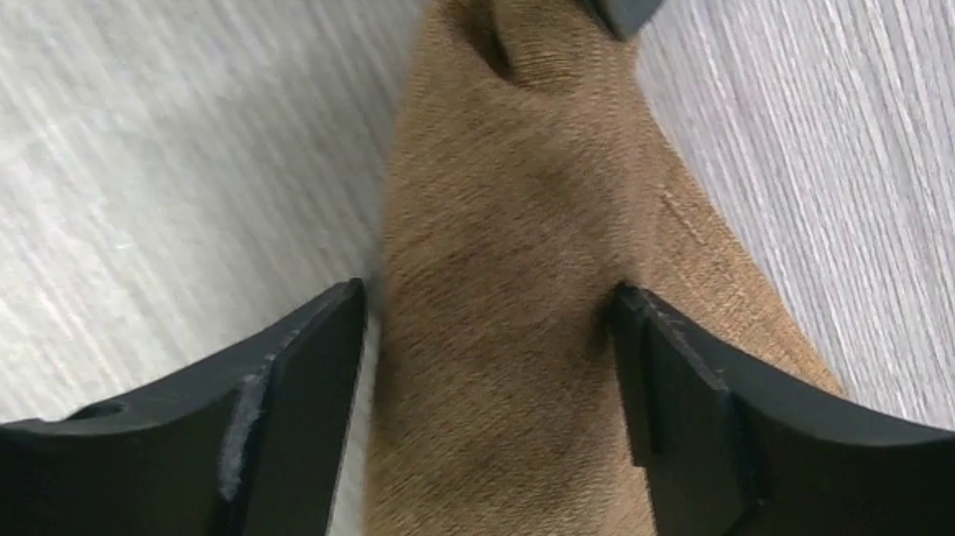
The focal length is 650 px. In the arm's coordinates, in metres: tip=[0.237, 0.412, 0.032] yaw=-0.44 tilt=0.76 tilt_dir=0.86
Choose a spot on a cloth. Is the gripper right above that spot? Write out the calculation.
Cloth: pixel (538, 188)
Where the gripper would land: (490, 305)
Offset right in the image ≈ 0.007 m
Offset up in the image ≈ 0.028 m
Image right, in the arm's axes = (cos(yaw), sin(yaw)) = (cos(-0.44), sin(-0.44)) = (0.905, -0.426)
Image up, in the arm's axes = (-sin(yaw), cos(yaw)) = (0.426, 0.905)
Move = offset right · image right + offset up · image up = 0.007 · (0.905, -0.426) + 0.028 · (0.426, 0.905) = (0.018, 0.022) m
Goal = tip + move = (0.237, 0.412) + (0.018, 0.022) = (0.255, 0.434) m
Length of the move = √(0.018² + 0.022²) = 0.028 m
Lined up (within 0.02 m)? 0.028 ≥ 0.02, so no
